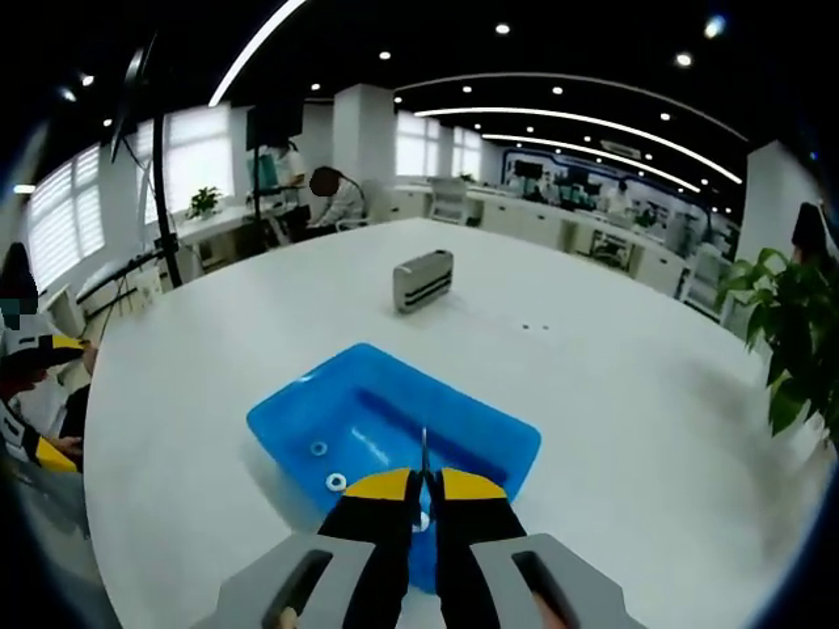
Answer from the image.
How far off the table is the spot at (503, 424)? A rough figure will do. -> About 49 millimeters
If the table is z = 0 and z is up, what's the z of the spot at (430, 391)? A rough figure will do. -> About 45 millimeters
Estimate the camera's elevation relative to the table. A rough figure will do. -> About 192 millimeters
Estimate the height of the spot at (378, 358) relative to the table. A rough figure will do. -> About 49 millimeters
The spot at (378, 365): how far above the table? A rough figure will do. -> About 44 millimeters
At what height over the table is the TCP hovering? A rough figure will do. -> About 72 millimeters
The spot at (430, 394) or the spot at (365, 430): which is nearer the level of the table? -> The spot at (365, 430)
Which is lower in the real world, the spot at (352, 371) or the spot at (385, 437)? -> The spot at (385, 437)
